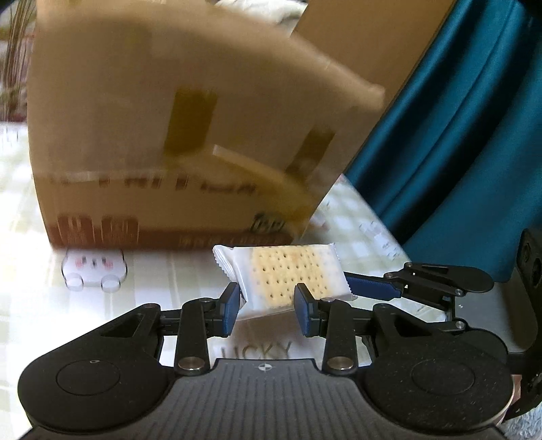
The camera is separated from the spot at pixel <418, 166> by 61.6 centimeters.
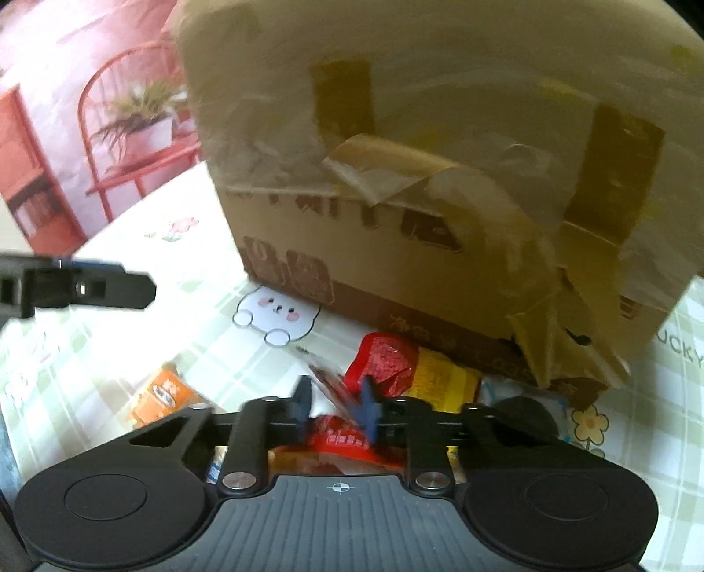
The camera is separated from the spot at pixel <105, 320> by 30.7 centimeters.
